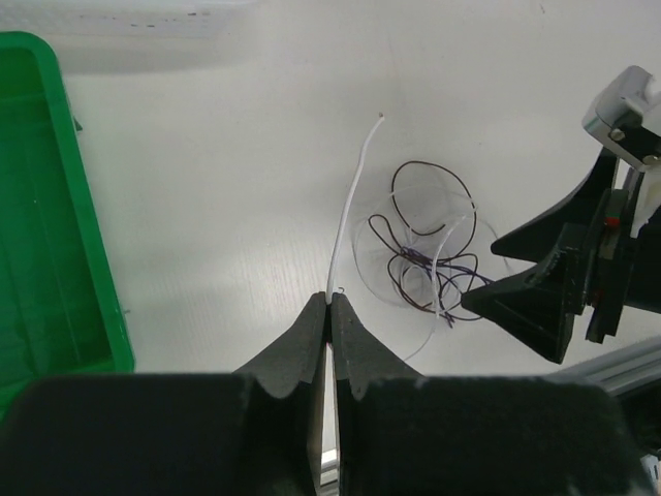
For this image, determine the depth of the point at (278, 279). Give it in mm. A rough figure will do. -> about 358 millimetres
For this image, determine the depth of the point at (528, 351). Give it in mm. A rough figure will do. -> about 430 millimetres
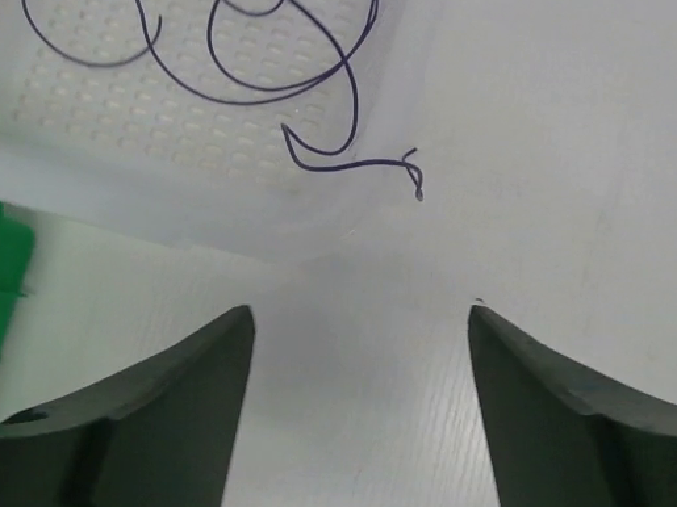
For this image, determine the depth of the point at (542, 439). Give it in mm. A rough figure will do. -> about 86 millimetres
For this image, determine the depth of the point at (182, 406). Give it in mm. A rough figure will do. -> about 94 millimetres
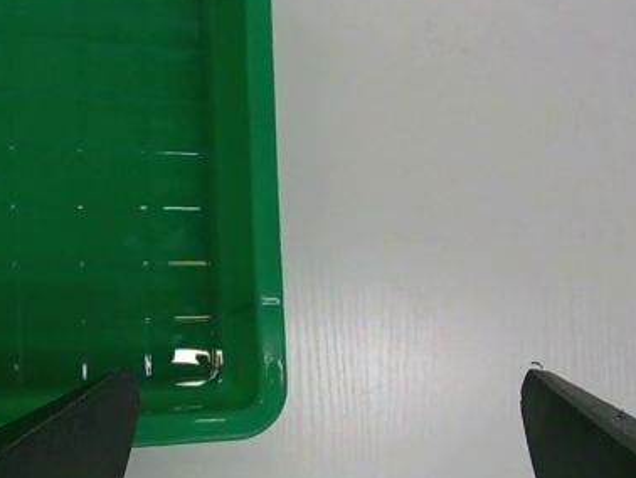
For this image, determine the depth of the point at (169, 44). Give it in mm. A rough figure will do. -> about 319 millimetres
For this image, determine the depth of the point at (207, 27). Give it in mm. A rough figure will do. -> about 322 millimetres
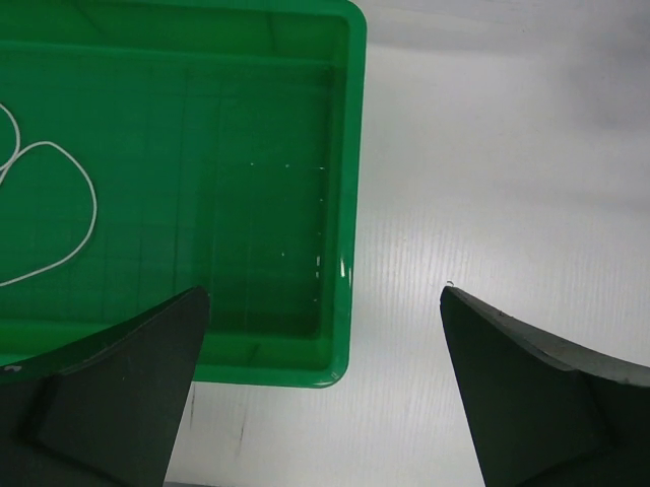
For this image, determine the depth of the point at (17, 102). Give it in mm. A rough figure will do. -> about 303 millimetres
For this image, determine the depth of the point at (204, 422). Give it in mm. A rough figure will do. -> about 311 millimetres
